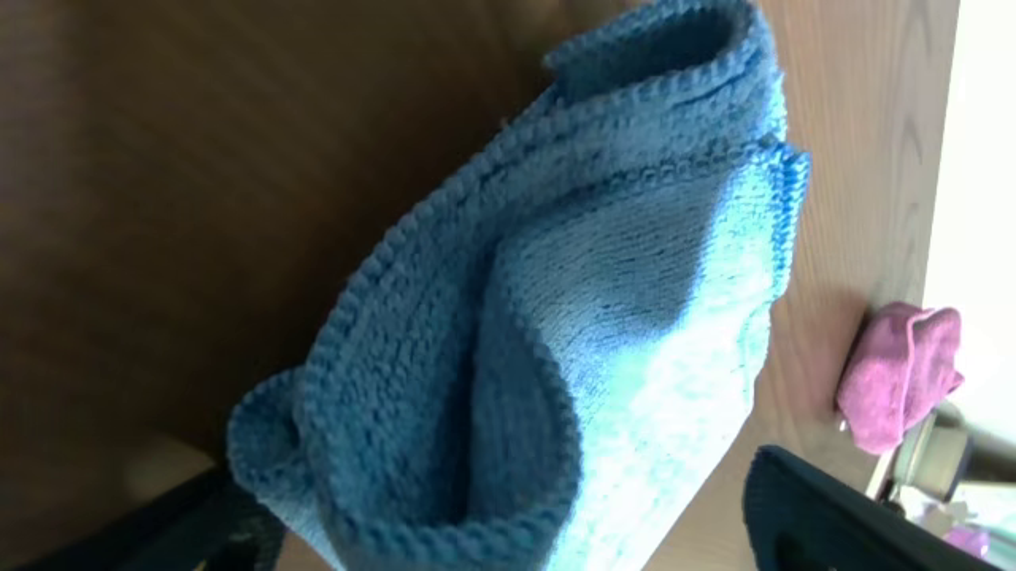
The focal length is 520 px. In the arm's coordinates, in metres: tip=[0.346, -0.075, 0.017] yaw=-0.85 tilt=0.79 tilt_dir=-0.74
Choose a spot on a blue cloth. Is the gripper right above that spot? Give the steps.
Blue cloth: pixel (496, 430)
Going straight down, the gripper lands at: (410, 400)
Offset right in the image: about -0.010 m (measured in the arm's xy plane; from this camera angle, the point appears right of the landing spot)
Offset up in the image: about 0.018 m (measured in the arm's xy plane; from this camera angle, the point appears below the landing spot)
Image right, in the arm's axes = (cos(yaw), sin(yaw)) = (cos(-0.85), sin(-0.85)) = (0.660, -0.751)
Image up, in the arm's axes = (-sin(yaw), cos(yaw)) = (0.751, 0.660)
Move = offset right * image right + offset up * image up = -0.010 * (0.660, -0.751) + 0.018 * (0.751, 0.660) = (0.007, 0.019) m
New position = tip + move = (0.346, -0.075) + (0.007, 0.019) = (0.353, -0.056) m
Distance to move = sqrt(0.007^2 + 0.019^2) = 0.02025 m
Lined up (within 0.02 m)? 0.02025 >= 0.02, so no
